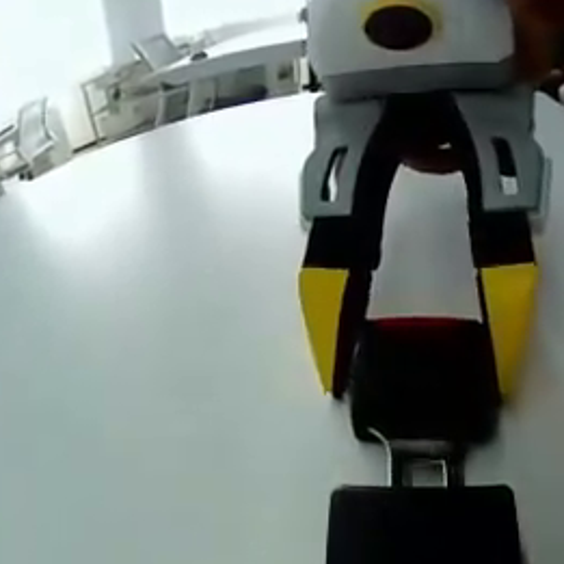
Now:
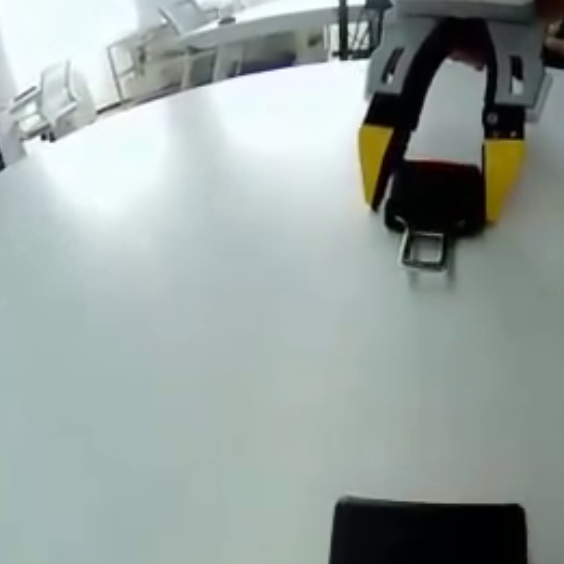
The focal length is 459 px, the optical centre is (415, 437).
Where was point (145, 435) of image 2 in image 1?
[136, 459]
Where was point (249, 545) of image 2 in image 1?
[243, 560]
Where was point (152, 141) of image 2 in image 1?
[129, 177]
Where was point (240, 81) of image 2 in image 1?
[214, 115]
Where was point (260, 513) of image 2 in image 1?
[252, 528]
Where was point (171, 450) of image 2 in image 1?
[162, 472]
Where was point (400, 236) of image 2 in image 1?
moved
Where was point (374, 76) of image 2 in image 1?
moved
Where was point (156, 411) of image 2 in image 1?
[146, 435]
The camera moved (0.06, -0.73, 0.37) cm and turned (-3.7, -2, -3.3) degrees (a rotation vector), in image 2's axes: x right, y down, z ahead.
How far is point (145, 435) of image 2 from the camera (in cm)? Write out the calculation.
Same point in image 1: (136, 459)
Lens distortion: too large to triangulate
Depth ≈ 16.4 cm
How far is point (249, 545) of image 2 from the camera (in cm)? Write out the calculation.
Same point in image 1: (243, 560)
Lens distortion: too large to triangulate
Depth ≈ 14.3 cm
